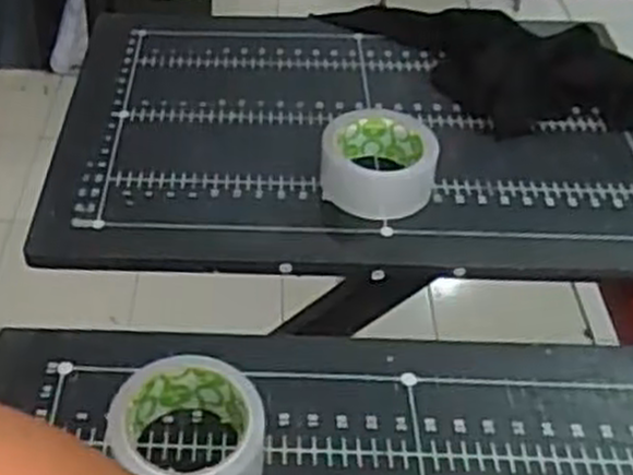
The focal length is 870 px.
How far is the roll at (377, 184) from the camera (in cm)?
78.3
